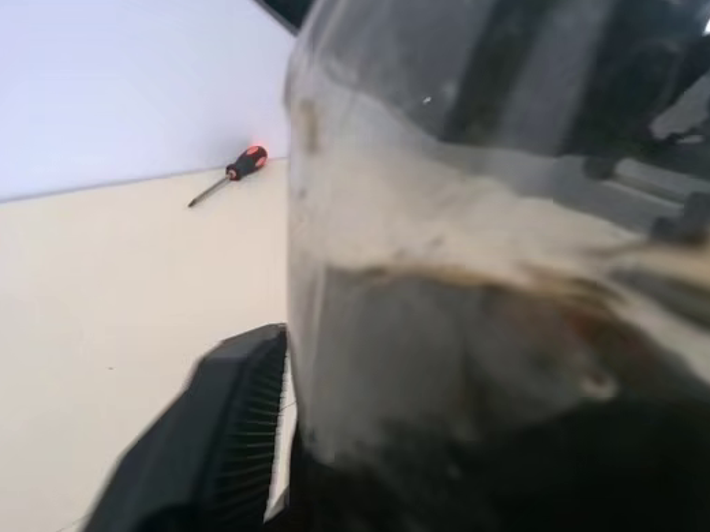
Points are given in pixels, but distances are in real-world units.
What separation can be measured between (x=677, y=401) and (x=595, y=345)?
1.2 cm

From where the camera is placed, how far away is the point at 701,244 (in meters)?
0.075

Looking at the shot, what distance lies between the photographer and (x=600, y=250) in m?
0.082

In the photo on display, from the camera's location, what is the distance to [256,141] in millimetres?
700

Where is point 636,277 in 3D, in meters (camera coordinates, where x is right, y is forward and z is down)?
(0.041, 0.077, 0.002)

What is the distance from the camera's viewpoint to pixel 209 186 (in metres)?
0.611

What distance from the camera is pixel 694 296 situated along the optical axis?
2.85 inches

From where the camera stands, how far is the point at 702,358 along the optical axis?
0.225ft

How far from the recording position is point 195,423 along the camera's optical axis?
0.066 meters

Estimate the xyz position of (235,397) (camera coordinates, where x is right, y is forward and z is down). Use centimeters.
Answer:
(-1.6, 7.4, 1.8)

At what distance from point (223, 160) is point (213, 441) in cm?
65.4

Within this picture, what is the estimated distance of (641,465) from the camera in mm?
63
